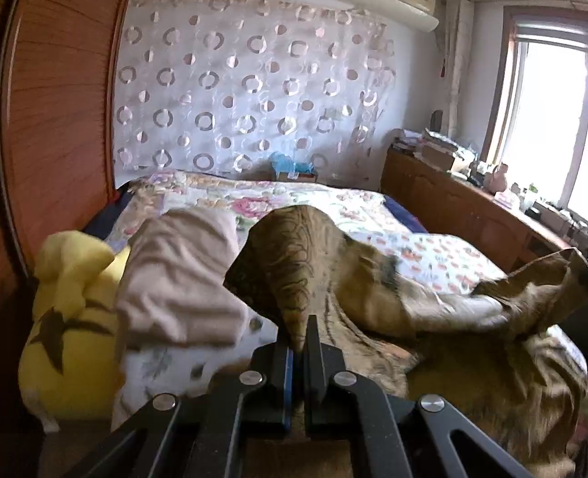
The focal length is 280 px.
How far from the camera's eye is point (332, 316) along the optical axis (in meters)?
0.14

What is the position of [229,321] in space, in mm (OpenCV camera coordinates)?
(-60, 76, 248)

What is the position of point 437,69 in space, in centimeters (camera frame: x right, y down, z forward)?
(127.8, -156.3, 197.0)

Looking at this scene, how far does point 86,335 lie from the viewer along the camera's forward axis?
291mm

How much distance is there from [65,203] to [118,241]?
0.773 ft

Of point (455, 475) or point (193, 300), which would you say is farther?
point (193, 300)

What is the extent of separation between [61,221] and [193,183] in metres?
0.72

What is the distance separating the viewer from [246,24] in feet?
5.05

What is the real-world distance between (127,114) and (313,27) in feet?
4.82

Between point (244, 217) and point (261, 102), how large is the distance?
1.18 metres

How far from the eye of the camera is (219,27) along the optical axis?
1.50 metres

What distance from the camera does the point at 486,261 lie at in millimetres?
506

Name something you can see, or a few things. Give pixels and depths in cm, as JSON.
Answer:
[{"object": "yellow plush toy", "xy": [69, 322], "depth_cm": 29.2}]

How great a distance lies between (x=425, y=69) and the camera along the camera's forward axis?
77.27 inches

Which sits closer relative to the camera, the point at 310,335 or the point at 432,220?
the point at 310,335

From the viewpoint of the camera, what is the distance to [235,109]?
1.85 metres

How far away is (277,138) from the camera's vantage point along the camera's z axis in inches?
80.69
